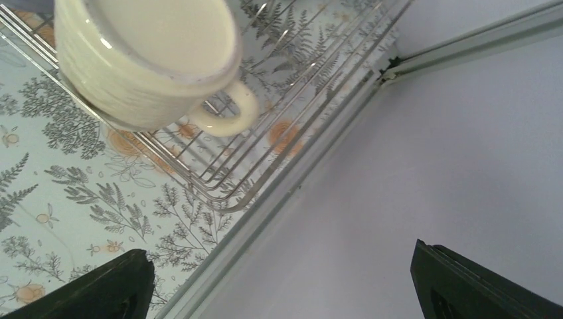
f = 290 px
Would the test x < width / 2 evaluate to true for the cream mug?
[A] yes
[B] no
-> A
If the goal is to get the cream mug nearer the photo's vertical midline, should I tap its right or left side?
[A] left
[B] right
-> A
